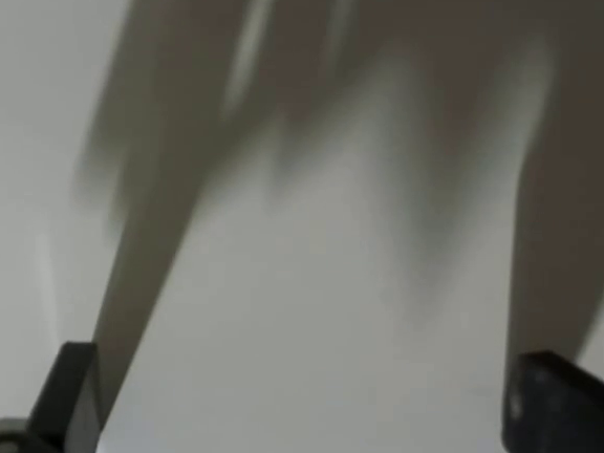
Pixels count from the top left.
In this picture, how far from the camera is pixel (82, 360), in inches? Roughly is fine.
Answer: 5 in
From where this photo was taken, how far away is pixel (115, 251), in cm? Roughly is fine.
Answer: 19 cm
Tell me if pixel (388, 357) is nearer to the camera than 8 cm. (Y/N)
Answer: N
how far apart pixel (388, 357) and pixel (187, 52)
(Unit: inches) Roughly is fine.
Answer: 4 in
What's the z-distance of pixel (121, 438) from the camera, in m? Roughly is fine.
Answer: 0.16 m
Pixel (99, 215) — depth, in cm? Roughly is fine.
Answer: 19 cm
